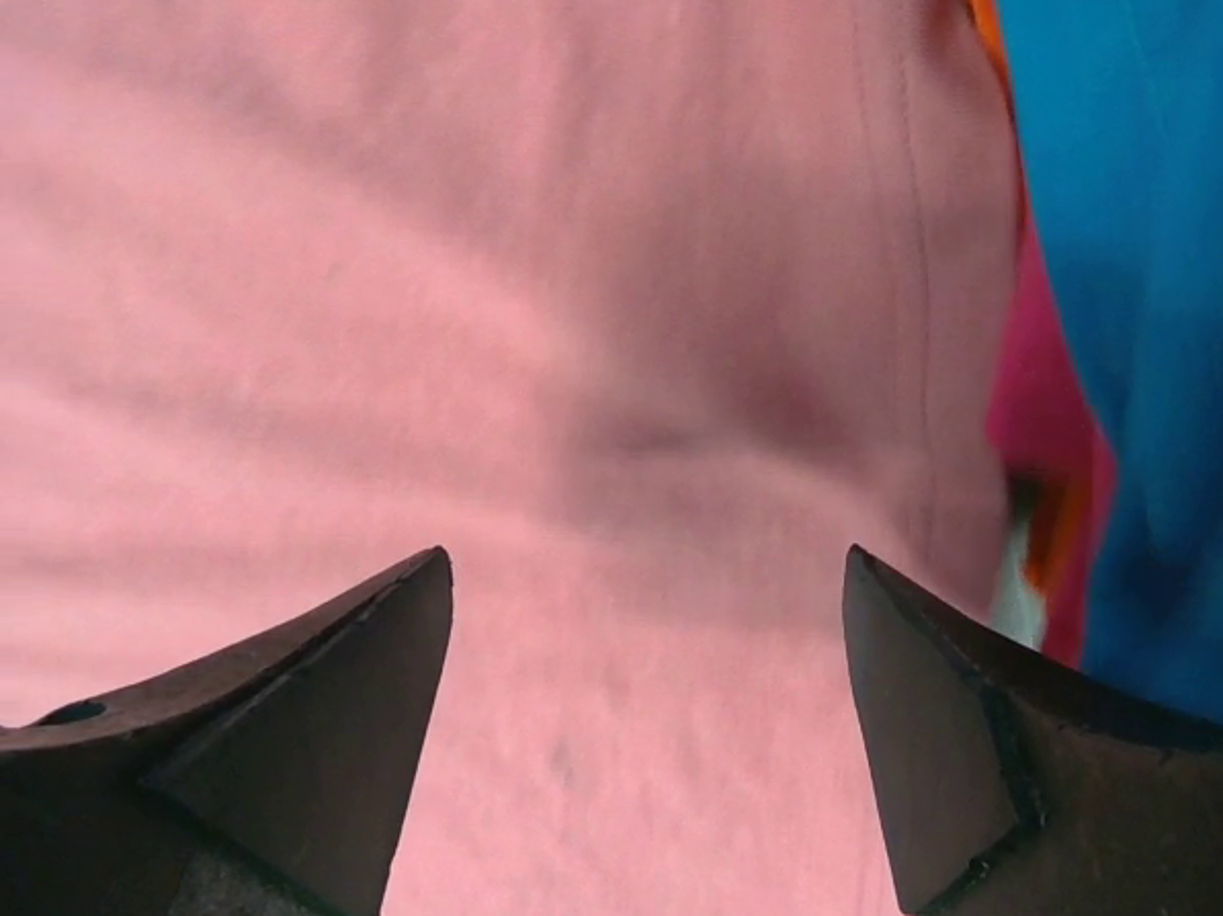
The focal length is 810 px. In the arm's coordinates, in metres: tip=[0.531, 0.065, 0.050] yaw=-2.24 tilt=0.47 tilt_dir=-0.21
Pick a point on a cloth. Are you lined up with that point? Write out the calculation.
Cloth: at (599, 287)
Going straight down, the gripper lands at: (674, 501)
Error right in the image ≈ -0.013 m
Error up in the image ≈ 0.046 m
Image right, in the arm's axes = (cos(yaw), sin(yaw)) = (cos(-2.24), sin(-2.24)) = (-0.620, -0.784)
Image up, in the arm's axes = (-sin(yaw), cos(yaw)) = (0.784, -0.620)
Move = error right × image right + error up × image up = -0.013 × (-0.620, -0.784) + 0.046 × (0.784, -0.620) = (0.044, -0.018) m
Target = tip + move = (0.531, 0.065) + (0.044, -0.018) = (0.575, 0.047) m
Distance to move = √(0.044² + (-0.018)²) = 0.048 m
Lined up (within 0.02 m)? 0.048 ≥ 0.02, so no
